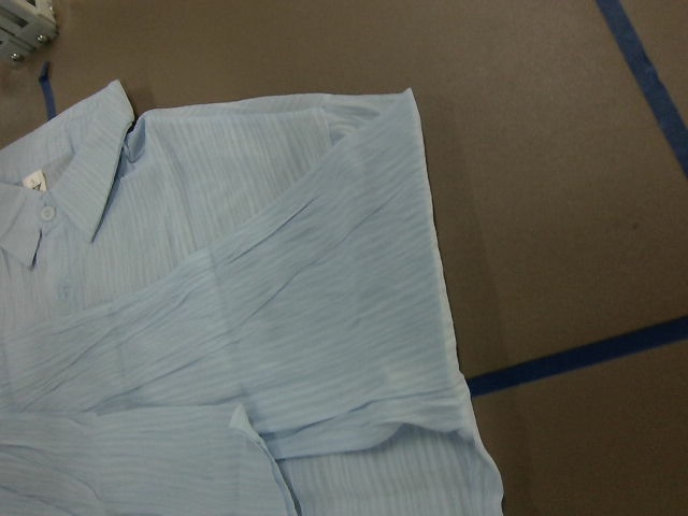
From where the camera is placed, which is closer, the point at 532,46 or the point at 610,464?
the point at 610,464

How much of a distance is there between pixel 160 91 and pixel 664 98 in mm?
331

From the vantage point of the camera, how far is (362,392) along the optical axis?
27.2 centimetres

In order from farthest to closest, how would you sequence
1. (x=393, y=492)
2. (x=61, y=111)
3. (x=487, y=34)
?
1. (x=61, y=111)
2. (x=487, y=34)
3. (x=393, y=492)

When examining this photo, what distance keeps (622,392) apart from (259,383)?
0.642 ft

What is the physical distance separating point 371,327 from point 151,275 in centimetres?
17.1

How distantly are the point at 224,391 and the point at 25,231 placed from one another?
0.237m

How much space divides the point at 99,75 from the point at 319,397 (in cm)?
32.1

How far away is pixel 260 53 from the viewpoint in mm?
347

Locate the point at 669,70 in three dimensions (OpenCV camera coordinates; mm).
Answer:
(161, -92, 246)

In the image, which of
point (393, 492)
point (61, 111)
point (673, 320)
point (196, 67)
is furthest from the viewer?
point (61, 111)

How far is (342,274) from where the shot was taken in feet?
0.959

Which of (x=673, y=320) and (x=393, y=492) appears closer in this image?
(x=673, y=320)

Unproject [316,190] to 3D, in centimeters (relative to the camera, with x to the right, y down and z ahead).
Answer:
(-1.8, -4.1, 30.9)

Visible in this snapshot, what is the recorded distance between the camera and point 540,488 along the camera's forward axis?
0.238 m

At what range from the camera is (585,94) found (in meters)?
0.259

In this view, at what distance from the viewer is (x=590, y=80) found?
26.0 centimetres

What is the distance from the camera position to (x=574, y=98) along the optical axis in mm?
261

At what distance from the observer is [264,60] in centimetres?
34.5

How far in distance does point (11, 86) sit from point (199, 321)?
0.312 meters

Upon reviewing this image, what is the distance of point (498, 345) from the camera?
0.256 m

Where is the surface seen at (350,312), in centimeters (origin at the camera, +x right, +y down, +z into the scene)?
(0.3, 3.2, 28.6)

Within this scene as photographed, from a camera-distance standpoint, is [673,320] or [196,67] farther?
[196,67]
